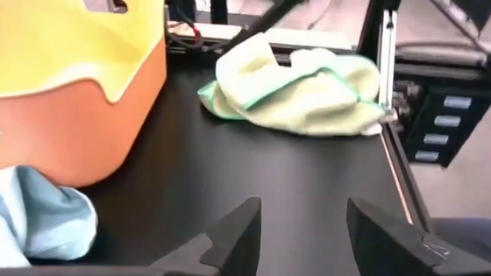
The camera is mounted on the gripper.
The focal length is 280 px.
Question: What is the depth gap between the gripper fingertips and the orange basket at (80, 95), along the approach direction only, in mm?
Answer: 122 millimetres

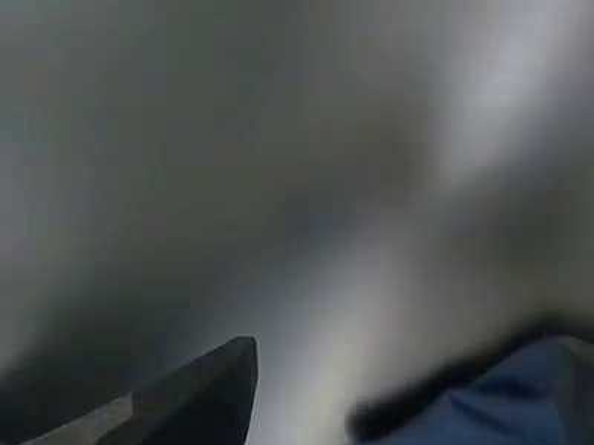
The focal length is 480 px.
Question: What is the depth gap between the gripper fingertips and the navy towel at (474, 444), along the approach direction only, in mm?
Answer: 42 millimetres

